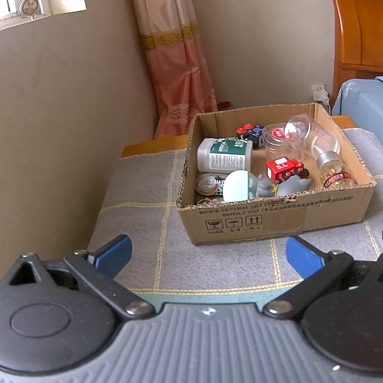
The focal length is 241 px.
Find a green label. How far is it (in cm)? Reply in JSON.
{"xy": [224, 154], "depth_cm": 36.1}
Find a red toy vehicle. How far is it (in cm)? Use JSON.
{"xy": [283, 169], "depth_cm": 33.8}
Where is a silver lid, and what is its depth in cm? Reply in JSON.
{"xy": [328, 158], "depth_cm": 32.3}
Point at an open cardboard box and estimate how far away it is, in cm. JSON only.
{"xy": [276, 218], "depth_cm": 28.0}
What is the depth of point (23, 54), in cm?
26.3
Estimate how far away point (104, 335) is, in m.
0.046
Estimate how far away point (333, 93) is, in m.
1.127
